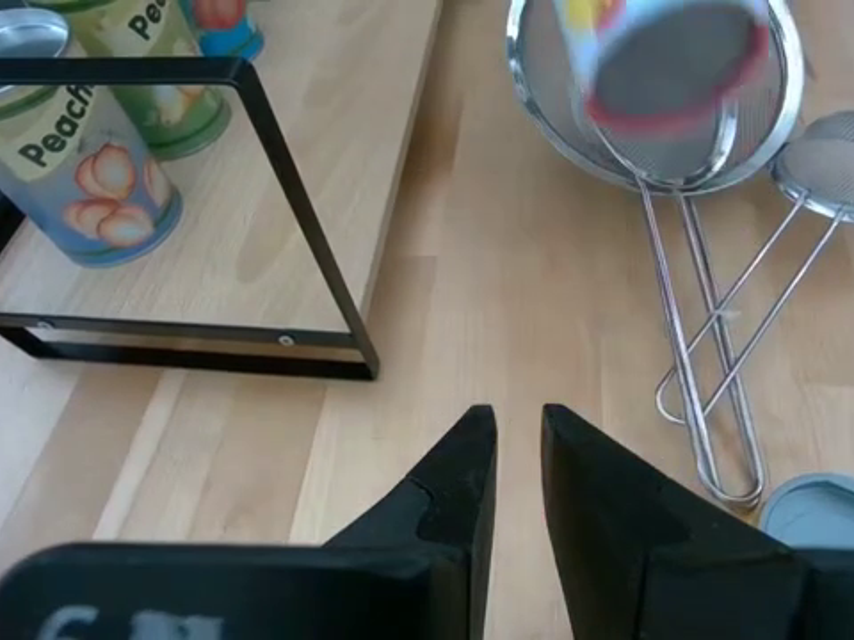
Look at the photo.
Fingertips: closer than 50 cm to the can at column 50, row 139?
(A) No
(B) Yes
B
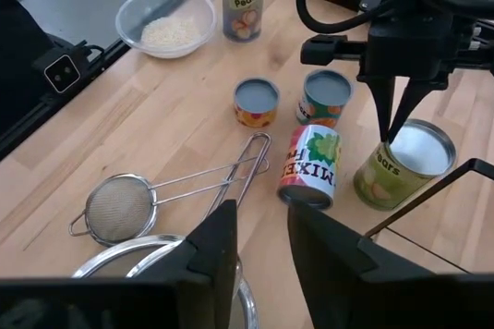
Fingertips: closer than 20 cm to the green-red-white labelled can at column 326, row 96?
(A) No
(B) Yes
A
